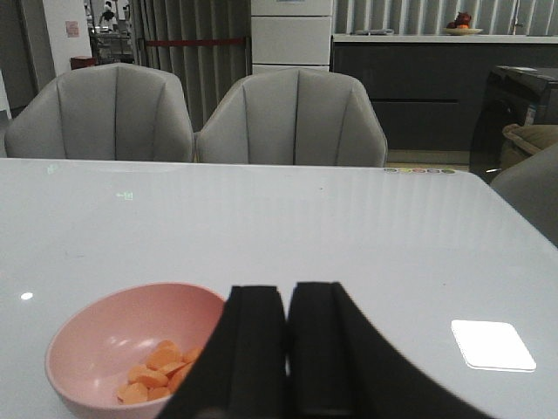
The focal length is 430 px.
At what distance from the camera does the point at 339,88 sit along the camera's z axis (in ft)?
3.684

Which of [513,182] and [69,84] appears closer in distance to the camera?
[513,182]

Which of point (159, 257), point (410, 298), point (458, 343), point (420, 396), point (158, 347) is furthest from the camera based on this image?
point (159, 257)

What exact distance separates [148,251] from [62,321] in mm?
147

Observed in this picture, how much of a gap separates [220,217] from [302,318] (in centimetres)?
56.0

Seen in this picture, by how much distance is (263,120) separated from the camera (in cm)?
115.7

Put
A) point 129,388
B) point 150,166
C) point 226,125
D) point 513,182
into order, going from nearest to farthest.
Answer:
point 129,388
point 513,182
point 150,166
point 226,125

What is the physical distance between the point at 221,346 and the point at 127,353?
1.047ft

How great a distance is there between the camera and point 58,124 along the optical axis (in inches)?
45.76

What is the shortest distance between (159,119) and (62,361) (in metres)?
0.901

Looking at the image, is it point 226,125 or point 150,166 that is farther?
point 226,125

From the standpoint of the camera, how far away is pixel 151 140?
1167 mm

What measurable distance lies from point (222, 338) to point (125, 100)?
1.211 m

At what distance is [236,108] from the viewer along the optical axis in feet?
3.723

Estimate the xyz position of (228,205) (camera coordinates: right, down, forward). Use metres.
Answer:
(-0.077, 0.010, 0.695)

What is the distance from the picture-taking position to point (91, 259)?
21.08 inches

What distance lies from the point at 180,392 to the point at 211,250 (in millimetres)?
496

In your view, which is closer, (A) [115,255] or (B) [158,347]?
(B) [158,347]

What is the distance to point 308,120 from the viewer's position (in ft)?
3.779

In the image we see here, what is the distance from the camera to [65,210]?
2.214ft

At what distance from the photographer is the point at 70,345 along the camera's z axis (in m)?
0.328

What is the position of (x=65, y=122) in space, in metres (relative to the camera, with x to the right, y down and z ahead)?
(-0.569, -0.207, 1.169)

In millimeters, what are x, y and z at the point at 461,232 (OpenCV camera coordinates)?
(262, 47, 611)
